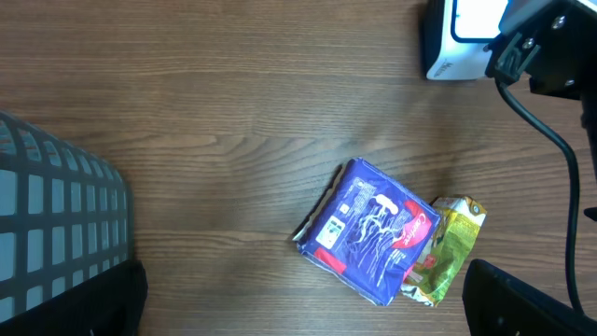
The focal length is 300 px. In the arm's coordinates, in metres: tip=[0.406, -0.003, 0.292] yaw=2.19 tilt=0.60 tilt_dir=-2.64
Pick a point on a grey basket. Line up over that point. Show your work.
Grey basket: pixel (65, 191)
Spot straight below the gripper: (280, 226)
Offset right in the picture ~ -0.168 m
Offset up in the picture ~ 0.033 m
Picture right, in the arm's axes = (cos(yaw), sin(yaw)) = (cos(2.19), sin(2.19)) = (-0.580, 0.814)
Picture up, in the arm's axes = (-sin(yaw), cos(yaw)) = (-0.814, -0.580)
Move = offset right * picture right + offset up * picture up = -0.168 * (-0.580, 0.814) + 0.033 * (-0.814, -0.580) = (0.071, -0.156) m
New position = tip + move = (0.406, -0.003) + (0.071, -0.156) = (0.477, -0.159) m
Distance to move = sqrt(0.071**2 + (-0.156)**2) = 0.171 m
Lined up already (within 0.02 m)? 0.171 >= 0.02, so no
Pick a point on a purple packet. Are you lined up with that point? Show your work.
Purple packet: pixel (361, 238)
Spot straight below the gripper: (280, 226)
Offset right in the picture ~ 0.088 m
Offset up in the picture ~ -0.009 m
Picture right, in the arm's axes = (cos(yaw), sin(yaw)) = (cos(2.19), sin(2.19)) = (-0.580, 0.814)
Picture up, in the arm's axes = (-sin(yaw), cos(yaw)) = (-0.814, -0.580)
Move = offset right * picture right + offset up * picture up = 0.088 * (-0.580, 0.814) + (-0.009) * (-0.814, -0.580) = (-0.044, 0.077) m
New position = tip + move = (0.406, -0.003) + (-0.044, 0.077) = (0.362, 0.074) m
Distance to move = sqrt((-0.044)**2 + 0.077**2) = 0.089 m
Lined up (within 0.02 m)? 0.089 >= 0.02, so no
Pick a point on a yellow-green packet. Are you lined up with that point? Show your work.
Yellow-green packet: pixel (425, 285)
Spot straight below the gripper: (280, 226)
Offset right in the picture ~ 0.164 m
Offset up in the picture ~ -0.061 m
Picture right, in the arm's axes = (cos(yaw), sin(yaw)) = (cos(2.19), sin(2.19)) = (-0.580, 0.814)
Picture up, in the arm's axes = (-sin(yaw), cos(yaw)) = (-0.814, -0.580)
Move = offset right * picture right + offset up * picture up = 0.164 * (-0.580, 0.814) + (-0.061) * (-0.814, -0.580) = (-0.045, 0.169) m
New position = tip + move = (0.406, -0.003) + (-0.045, 0.169) = (0.361, 0.166) m
Distance to move = sqrt((-0.045)**2 + 0.169**2) = 0.175 m
Lined up (within 0.02 m)? 0.175 >= 0.02, so no
